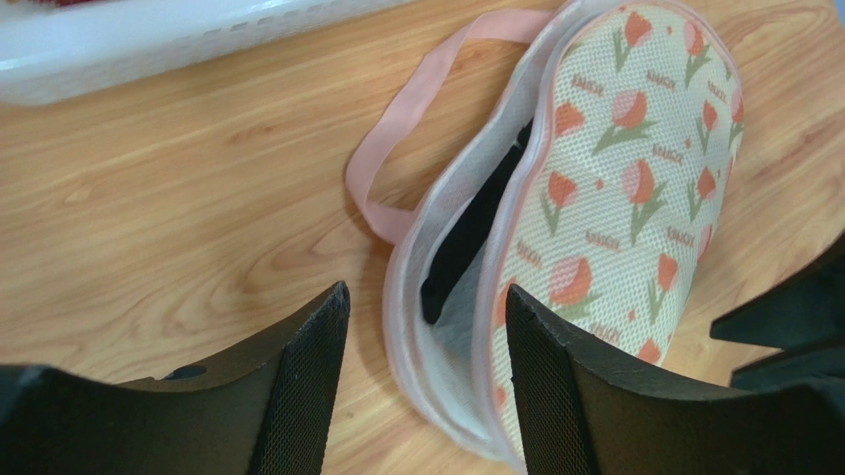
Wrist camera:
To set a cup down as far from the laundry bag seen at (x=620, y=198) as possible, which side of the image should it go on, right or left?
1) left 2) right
1
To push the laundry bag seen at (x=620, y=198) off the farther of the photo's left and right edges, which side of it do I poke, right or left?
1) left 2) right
2
